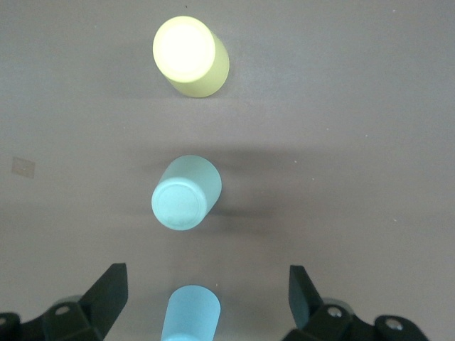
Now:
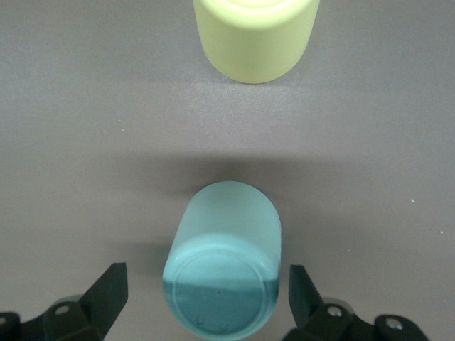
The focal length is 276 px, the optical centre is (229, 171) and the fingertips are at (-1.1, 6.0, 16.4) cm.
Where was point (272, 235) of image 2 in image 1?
[212, 184]
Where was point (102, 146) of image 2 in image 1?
[112, 138]
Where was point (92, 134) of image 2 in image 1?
[105, 131]
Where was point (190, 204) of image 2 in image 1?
[167, 170]
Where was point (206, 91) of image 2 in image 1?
[172, 102]
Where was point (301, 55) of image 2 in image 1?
[223, 81]
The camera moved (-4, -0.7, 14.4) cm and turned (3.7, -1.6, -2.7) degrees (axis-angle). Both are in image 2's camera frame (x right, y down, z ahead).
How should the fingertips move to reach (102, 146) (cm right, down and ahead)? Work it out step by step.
Same point in image 1: (112, 138)
Lens distortion: small
Corrected for the turn = (112, 138) rotated by (-3.7, 1.6, 2.7) degrees = (123, 151)
Parallax in x = 123 - 102 = 21 px
Pixels from centre = 123 - 229 = -106 px
Depth = (focal length * move right - pixels from centre * move ahead) / parallax = (276 * (-4) - (-106) * 14.4) / 21 = (-1104 - (-1526.4)) / 21 = 422.4 / 21 = 20.1 cm
Right of the camera = (x - centre x) * depth / focal length = (102 - 229) * 20.1 / 276 = -9.2 cm
Down from the camera = (y - centre y) * depth / focal length = (146 - 171) * 20.1 / 276 = -1.8 cm
Offset = (right, down, depth) - fingertips = (-9.2, -1.8, 20.1) - (-1.1, 6.0, 16.4) = (-8.1, -7.8, 3.7) cm
If I closed now, would that point be between the fingertips? no
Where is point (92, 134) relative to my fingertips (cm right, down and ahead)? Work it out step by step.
Same point in image 1: (105, 131)
Lens distortion: small
Corrected for the turn = (105, 131) rotated by (-3.7, 1.6, 2.7) degrees = (117, 144)
Parallax in x = 117 - 92 = 25 px
Pixels from centre = 117 - 229 = -112 px
Depth = (focal length * move right - pixels from centre * move ahead) / parallax = (276 * (-4) - (-112) * 14.4) / 25 = (-1104 - (-1612.8)) / 25 = 508.8 / 25 = 20.4 cm
Right of the camera = (x - centre x) * depth / focal length = (92 - 229) * 20.4 / 276 = -10.1 cm
Down from the camera = (y - centre y) * depth / focal length = (134 - 171) * 20.4 / 276 = -2.7 cm
Offset = (right, down, depth) - fingertips = (-10.1, -2.7, 20.4) - (-1.1, 6.0, 16.4) = (-9.0, -8.7, 4.0) cm
If I closed now, would that point be between the fingertips? no
